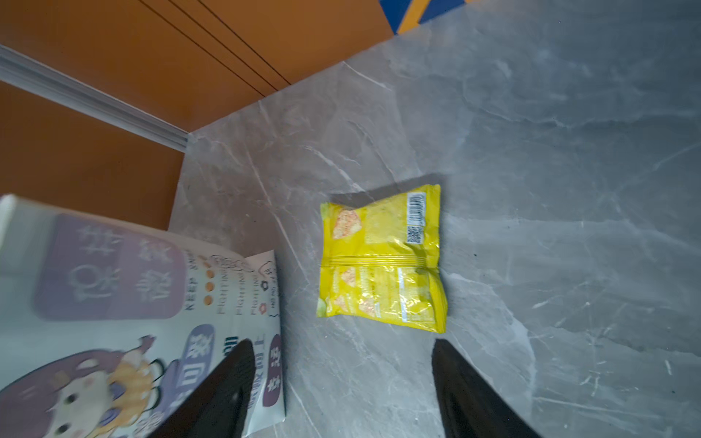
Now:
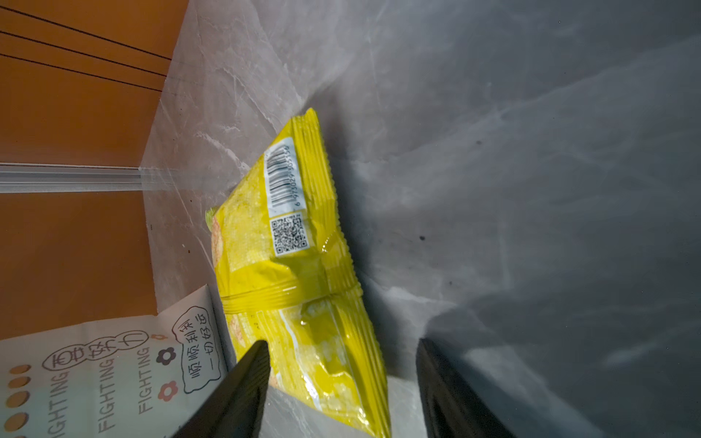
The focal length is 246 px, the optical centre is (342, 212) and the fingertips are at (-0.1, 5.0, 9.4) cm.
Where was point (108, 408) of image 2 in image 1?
[241, 302]
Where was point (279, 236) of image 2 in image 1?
[410, 234]
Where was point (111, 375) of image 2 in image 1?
[243, 282]
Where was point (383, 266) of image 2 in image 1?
[451, 263]
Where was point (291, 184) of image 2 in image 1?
[420, 213]
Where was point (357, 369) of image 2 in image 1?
[433, 303]
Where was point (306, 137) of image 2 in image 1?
[433, 195]
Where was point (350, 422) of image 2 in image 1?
[426, 325]
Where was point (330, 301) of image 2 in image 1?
[426, 270]
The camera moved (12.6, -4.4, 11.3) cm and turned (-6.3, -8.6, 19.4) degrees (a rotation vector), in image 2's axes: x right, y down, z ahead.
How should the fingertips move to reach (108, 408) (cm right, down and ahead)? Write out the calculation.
In image 1: (241, 302)
Lens distortion: small
Without the rotation = (241, 302) rotated by (6.3, 8.6, -19.4) degrees = (312, 290)
Parallax in x = 312 - 108 = 204 px
Pixels from centre = 312 - 342 = -30 px
Depth = (focal length * move right - pixels from centre * move ahead) / parallax = (246 * 12.6 - (-30) * 11.3) / 204 = (3099.6 - (-339)) / 204 = 3438.6 / 204 = 16.9 cm
Right of the camera: about -16.1 cm
Down from the camera: about 12.7 cm
Offset = (right, down, depth) - fingertips = (-16.1, 12.7, 16.9) - (-0.1, 5.0, 9.4) = (-16.0, 7.7, 7.5) cm
Between the fingers? no
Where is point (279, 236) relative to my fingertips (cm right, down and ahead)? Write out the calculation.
In image 1: (410, 234)
Lens distortion: small
Without the rotation = (410, 234) rotated by (6.3, 8.6, -19.4) degrees = (450, 176)
Parallax in x = 450 - 279 = 171 px
Pixels from centre = 450 - 342 = 108 px
Depth = (focal length * move right - pixels from centre * move ahead) / parallax = (246 * 12.6 - 108 * 11.3) / 171 = (3099.6 - 1220.4) / 171 = 1879.2 / 171 = 11.0 cm
Right of the camera = (x - centre x) * depth / focal length = (279 - 342) * 11.0 / 246 = -2.8 cm
Down from the camera = (y - centre y) * depth / focal length = (236 - 212) * 11.0 / 246 = 1.1 cm
Offset = (right, down, depth) - fingertips = (-2.8, 1.1, 11.0) - (-0.1, 5.0, 9.4) = (-2.7, -3.9, 1.6) cm
Between the fingers? no
